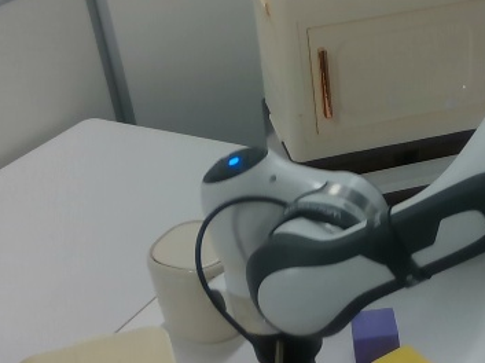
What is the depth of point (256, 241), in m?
0.79
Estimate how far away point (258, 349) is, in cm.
87.3
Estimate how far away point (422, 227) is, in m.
0.65
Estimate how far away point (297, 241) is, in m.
0.70
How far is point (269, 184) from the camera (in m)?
0.77
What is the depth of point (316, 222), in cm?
72.3
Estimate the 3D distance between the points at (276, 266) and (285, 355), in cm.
20.1
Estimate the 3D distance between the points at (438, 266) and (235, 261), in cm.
22.6
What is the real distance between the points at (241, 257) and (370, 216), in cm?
13.2
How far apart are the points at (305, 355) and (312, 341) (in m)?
0.02
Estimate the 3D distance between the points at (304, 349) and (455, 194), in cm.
30.8
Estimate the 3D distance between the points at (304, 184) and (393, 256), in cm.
14.7
